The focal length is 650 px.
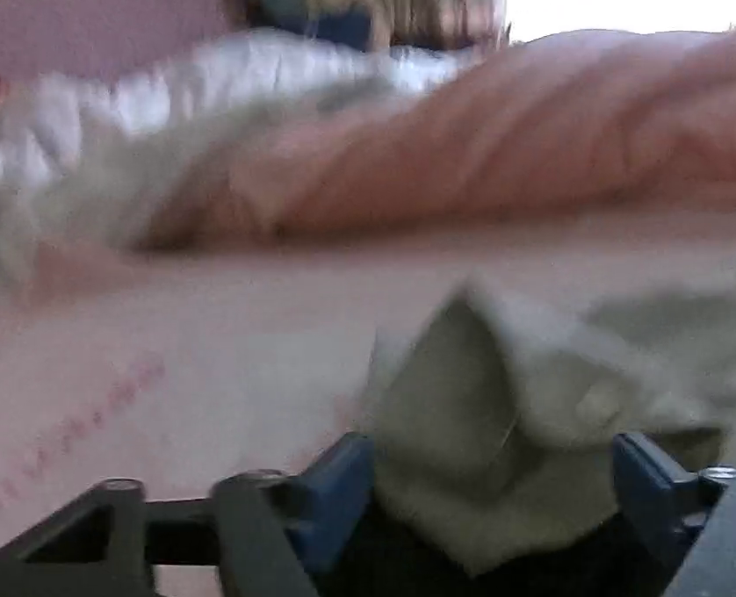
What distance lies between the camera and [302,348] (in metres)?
0.423

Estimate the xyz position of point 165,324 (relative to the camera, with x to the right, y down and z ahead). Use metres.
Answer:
(-0.156, 0.019, 0.493)

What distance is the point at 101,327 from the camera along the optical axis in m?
0.513

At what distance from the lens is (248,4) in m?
2.325

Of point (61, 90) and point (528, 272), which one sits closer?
point (528, 272)

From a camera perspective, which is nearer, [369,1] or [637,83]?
[637,83]

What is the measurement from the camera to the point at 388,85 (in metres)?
0.814

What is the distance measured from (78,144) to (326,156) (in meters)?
0.429

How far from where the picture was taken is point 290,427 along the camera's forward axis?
348mm

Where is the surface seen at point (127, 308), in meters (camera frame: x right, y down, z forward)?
(-0.206, 0.008, 0.541)

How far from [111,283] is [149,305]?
98mm

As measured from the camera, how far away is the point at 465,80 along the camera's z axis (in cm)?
65.2

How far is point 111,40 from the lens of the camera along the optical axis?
159.3cm

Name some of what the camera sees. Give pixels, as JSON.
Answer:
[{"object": "grey garment", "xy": [487, 405]}]

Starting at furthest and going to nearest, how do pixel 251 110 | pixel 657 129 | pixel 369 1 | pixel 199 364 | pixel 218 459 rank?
pixel 369 1, pixel 251 110, pixel 657 129, pixel 199 364, pixel 218 459

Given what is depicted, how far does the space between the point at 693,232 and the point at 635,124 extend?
165 mm

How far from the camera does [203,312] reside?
1.650ft

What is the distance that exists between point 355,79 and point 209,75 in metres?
0.694
